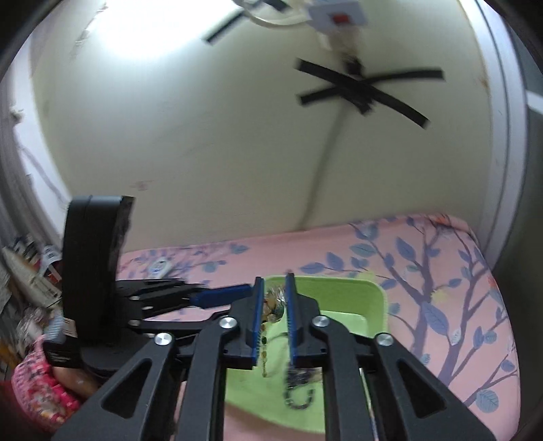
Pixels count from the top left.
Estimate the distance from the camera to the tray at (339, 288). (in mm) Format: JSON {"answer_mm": 233}
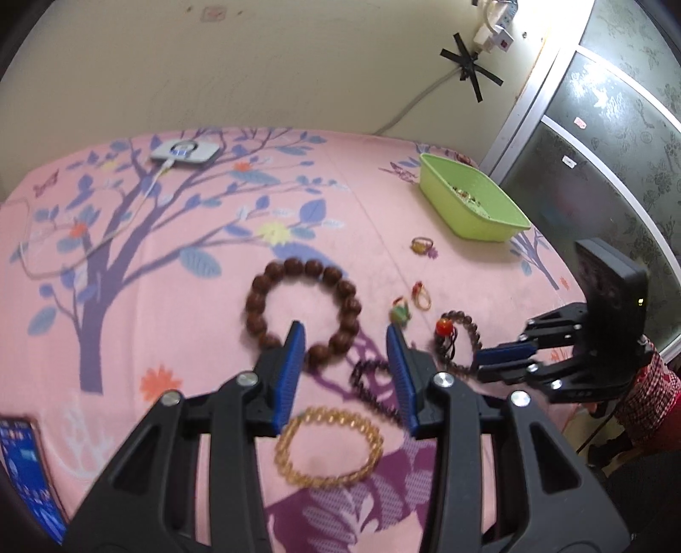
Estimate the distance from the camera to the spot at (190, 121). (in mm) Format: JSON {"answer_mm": 324}
